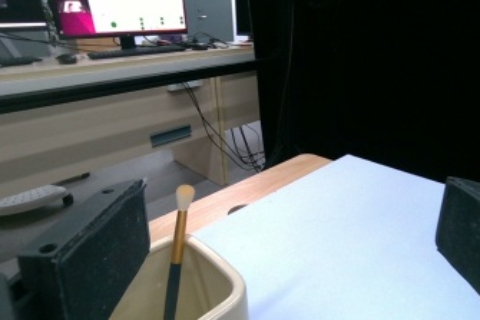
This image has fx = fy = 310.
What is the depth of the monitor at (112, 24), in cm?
141.0
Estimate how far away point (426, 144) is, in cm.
116.0
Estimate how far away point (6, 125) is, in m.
1.05
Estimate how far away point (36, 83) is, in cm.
106.0
